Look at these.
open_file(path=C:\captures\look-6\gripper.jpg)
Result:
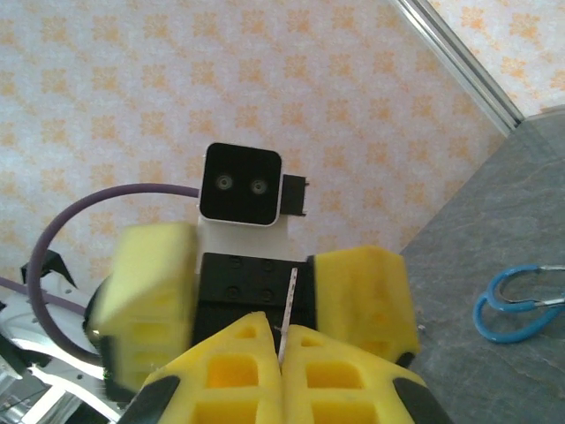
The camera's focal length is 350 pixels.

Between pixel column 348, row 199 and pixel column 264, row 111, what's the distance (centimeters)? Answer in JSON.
{"estimate_cm": 25.3}

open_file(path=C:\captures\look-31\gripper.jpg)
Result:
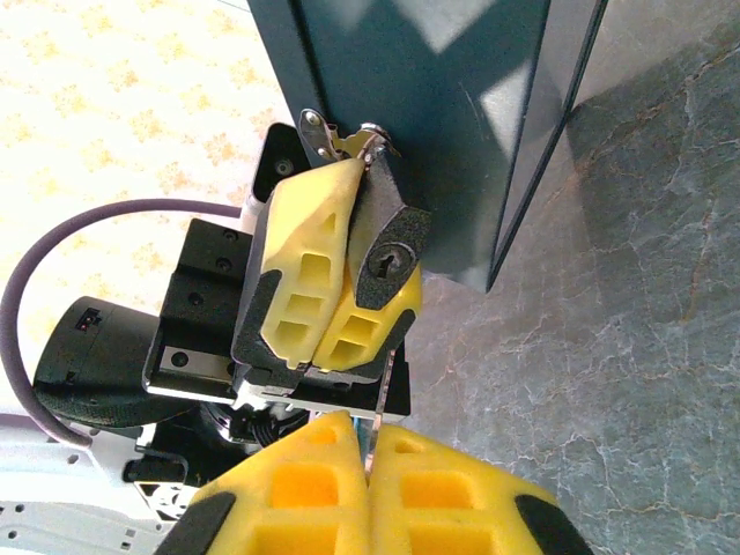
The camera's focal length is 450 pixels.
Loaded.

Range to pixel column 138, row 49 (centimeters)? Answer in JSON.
{"estimate_cm": 75.5}

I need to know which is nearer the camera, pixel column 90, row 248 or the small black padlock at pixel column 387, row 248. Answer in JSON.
{"estimate": "small black padlock at pixel column 387, row 248"}

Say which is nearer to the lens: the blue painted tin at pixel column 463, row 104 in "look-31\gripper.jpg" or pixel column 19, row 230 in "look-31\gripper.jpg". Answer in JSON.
{"estimate": "blue painted tin at pixel column 463, row 104 in \"look-31\\gripper.jpg\""}

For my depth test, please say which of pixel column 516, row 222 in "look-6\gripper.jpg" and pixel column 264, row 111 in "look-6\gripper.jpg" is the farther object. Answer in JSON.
{"estimate": "pixel column 264, row 111 in \"look-6\\gripper.jpg\""}

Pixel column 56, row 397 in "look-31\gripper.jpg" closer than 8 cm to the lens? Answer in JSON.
{"estimate": false}

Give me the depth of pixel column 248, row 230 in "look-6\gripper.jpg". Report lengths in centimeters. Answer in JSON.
{"estimate_cm": 17.7}

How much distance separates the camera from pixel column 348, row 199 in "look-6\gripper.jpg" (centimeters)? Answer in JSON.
{"estimate_cm": 73.8}

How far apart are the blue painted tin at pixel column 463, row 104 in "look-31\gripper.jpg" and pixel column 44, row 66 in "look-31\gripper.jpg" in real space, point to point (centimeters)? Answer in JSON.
{"estimate_cm": 88.1}

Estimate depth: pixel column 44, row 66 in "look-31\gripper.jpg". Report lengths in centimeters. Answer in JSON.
{"estimate_cm": 72.6}

